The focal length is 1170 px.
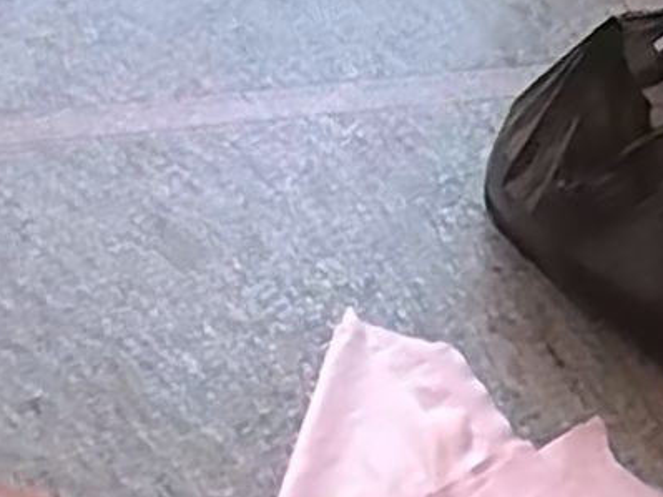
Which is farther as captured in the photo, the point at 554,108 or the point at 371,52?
the point at 371,52

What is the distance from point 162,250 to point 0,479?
1.068ft

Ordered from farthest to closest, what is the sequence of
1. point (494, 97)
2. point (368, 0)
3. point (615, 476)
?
point (368, 0), point (494, 97), point (615, 476)

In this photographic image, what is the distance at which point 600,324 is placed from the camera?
3.956ft

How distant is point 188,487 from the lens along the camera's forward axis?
3.548 ft

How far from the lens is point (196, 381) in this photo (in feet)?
3.835

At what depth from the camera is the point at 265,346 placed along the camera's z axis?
1203 millimetres

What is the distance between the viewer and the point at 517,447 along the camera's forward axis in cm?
110.4

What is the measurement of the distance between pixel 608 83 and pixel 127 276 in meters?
0.542

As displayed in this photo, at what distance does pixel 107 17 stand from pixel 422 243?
23.48 inches

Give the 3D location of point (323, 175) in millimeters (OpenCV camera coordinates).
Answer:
(-10, -87, 1380)

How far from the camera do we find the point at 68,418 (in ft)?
3.719

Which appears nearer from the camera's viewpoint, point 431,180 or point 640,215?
point 640,215

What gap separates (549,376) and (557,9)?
627 mm

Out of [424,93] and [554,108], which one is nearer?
[554,108]

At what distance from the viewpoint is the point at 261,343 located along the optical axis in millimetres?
1207

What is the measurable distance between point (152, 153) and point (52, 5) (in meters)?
0.363

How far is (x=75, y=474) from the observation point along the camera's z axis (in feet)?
3.568

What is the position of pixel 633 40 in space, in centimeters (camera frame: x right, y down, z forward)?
(28.2, -19.4, 108.9)

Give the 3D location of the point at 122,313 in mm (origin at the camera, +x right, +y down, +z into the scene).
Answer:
(-220, 68, 1231)

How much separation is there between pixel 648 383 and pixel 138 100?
725 mm

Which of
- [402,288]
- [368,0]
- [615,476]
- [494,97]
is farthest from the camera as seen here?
[368,0]

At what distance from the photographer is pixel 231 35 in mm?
1574
